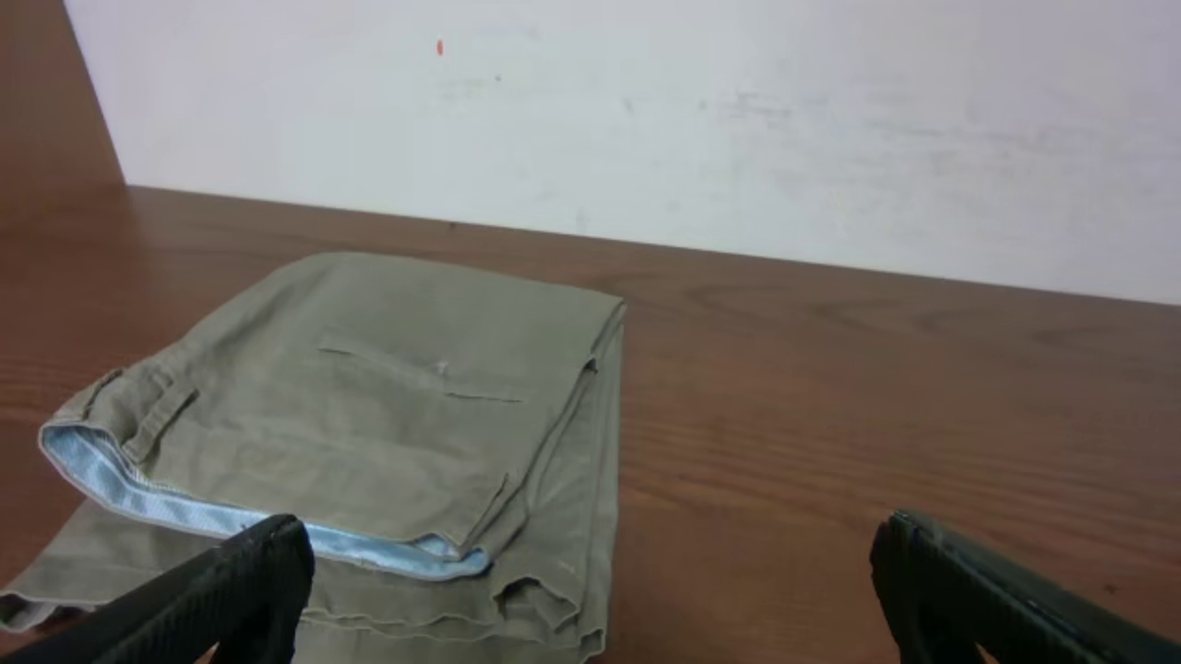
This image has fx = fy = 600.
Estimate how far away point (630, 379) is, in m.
0.411
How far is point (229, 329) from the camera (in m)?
0.336
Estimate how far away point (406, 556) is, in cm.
25.4
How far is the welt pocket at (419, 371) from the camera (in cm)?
35.6
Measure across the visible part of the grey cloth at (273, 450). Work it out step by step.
True span ≈ 25.8 cm
Edges: (44, 427), (617, 487)
Apparent span = √((617 - 44)² + (487 - 427)²) = 576 px
